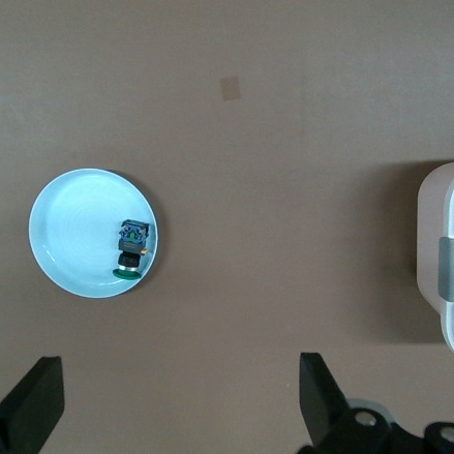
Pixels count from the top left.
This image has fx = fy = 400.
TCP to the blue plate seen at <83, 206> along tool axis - 41.0 cm
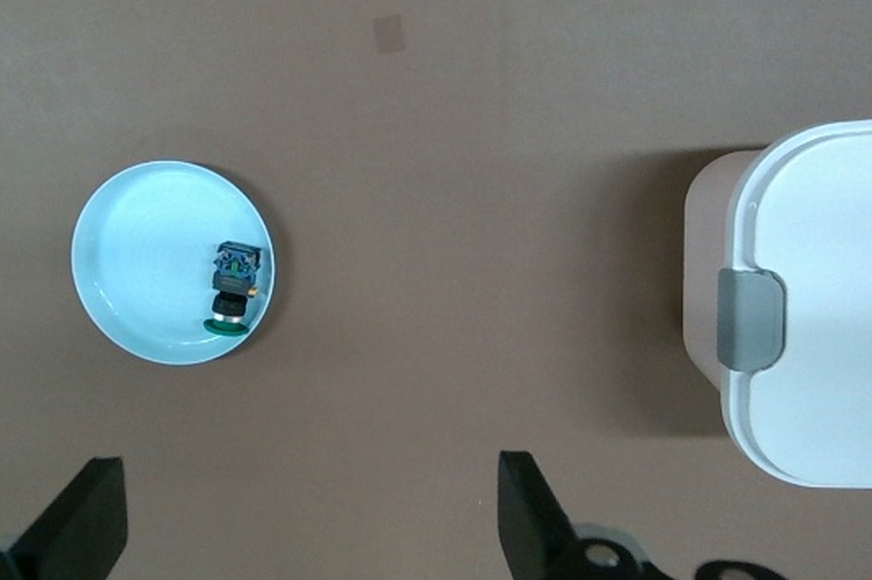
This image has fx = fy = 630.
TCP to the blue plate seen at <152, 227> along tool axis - 41.1 cm
